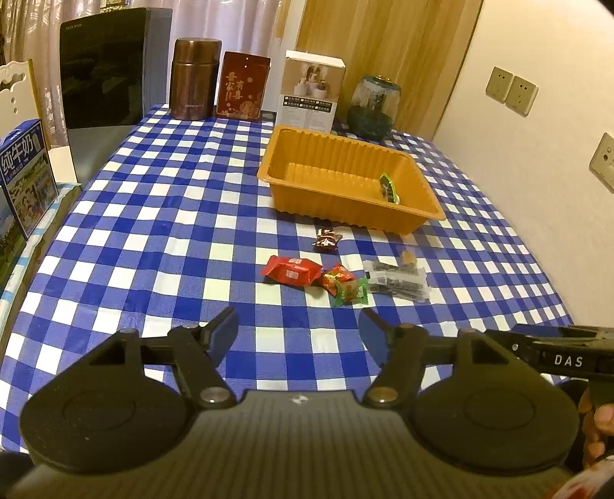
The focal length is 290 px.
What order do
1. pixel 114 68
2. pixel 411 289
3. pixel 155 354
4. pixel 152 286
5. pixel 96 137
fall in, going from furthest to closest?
pixel 96 137 → pixel 114 68 → pixel 411 289 → pixel 152 286 → pixel 155 354

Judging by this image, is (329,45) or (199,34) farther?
(199,34)

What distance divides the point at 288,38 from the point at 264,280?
2.544 ft

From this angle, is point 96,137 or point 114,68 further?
point 96,137

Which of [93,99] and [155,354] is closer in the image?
[155,354]

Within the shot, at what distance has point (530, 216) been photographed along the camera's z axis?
1.632 ft

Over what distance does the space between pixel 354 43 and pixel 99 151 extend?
33.98 inches

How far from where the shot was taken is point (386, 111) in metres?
0.653

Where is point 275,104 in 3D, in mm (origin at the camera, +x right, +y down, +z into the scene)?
(-66, -378, 717)

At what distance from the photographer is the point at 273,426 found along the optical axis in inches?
1.98

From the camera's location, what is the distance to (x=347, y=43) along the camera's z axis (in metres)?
0.613

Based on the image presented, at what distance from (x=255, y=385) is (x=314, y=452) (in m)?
0.206

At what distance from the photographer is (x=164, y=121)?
1.868 ft

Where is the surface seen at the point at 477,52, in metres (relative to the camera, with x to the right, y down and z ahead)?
(0.530, -0.567, 0.584)

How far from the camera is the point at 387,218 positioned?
400 mm

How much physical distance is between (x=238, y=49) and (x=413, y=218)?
1.372 metres

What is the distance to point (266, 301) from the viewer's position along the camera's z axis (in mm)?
297

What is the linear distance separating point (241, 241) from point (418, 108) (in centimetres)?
73.7

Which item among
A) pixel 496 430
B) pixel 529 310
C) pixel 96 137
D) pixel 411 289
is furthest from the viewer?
pixel 96 137

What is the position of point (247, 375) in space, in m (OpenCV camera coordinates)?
(-0.046, 0.118, 0.232)

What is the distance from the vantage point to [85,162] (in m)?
0.770

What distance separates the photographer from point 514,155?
533 mm

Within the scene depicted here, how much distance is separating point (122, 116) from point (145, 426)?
0.949 m
